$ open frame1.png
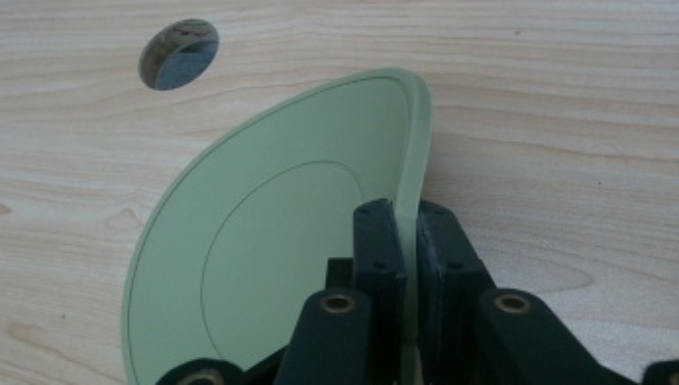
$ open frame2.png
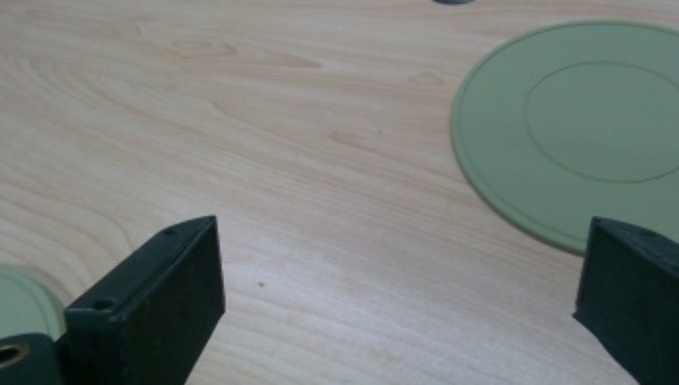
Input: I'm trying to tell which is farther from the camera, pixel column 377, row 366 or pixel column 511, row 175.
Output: pixel column 511, row 175
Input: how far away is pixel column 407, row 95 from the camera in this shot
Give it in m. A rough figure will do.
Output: 0.26 meters
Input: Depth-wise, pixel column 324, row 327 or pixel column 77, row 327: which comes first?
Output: pixel column 77, row 327
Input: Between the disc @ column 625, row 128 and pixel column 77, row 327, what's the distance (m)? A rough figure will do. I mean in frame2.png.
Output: 0.24 meters
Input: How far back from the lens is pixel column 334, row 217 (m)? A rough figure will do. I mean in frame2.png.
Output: 0.22 meters
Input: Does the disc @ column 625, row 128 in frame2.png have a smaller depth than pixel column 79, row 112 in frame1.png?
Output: yes
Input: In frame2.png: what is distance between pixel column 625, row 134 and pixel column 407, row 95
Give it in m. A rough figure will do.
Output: 0.12 meters
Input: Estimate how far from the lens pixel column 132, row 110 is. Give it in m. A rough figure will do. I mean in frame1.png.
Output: 0.24 meters
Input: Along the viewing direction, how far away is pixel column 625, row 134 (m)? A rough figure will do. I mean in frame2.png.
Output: 0.21 meters
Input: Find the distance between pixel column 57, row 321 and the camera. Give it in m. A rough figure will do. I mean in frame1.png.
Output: 0.19 meters
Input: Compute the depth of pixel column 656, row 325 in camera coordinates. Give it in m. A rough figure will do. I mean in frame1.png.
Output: 0.13 meters
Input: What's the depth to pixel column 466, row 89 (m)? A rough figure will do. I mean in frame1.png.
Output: 0.18 meters
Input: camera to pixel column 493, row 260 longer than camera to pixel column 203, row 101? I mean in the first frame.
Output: no
